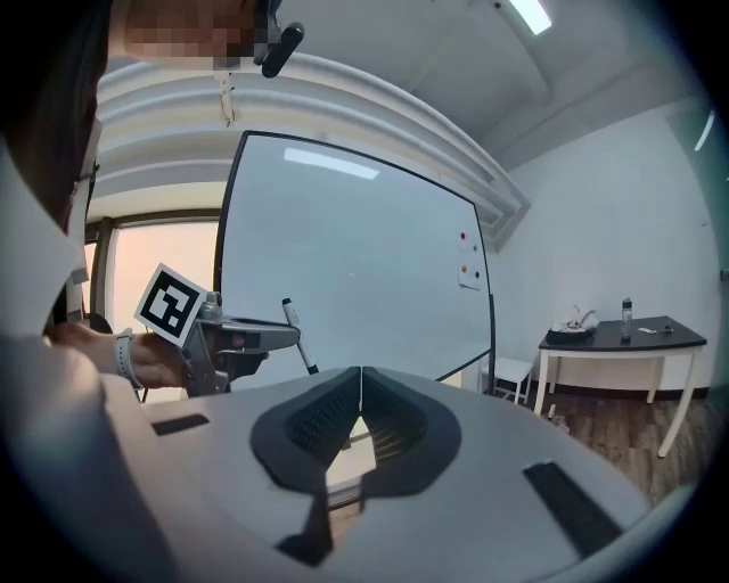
I want to know how far the marker at (x=289, y=314) is from the whiteboard at (x=366, y=256). Answer in inches. A rough figure will do. Answer: 13 inches
If I drew a straight line from the surface at (x=416, y=206) to the surface at (x=467, y=199), how long would it be, in inches? A rough figure will do. Answer: 20 inches
The whiteboard at (x=366, y=256) and the marker at (x=289, y=314): which one is nearer to the camera? Answer: The marker
